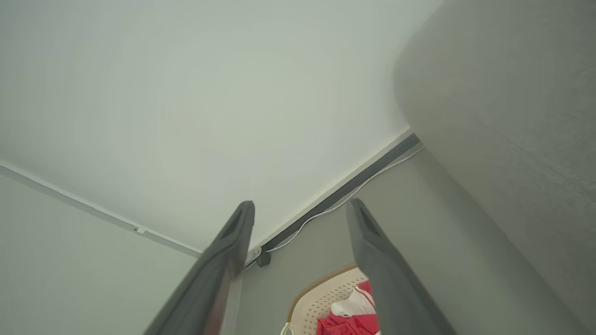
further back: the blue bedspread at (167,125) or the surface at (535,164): Not in the image
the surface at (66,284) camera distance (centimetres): 63.6
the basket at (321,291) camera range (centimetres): 54.9
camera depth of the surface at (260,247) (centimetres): 102.8
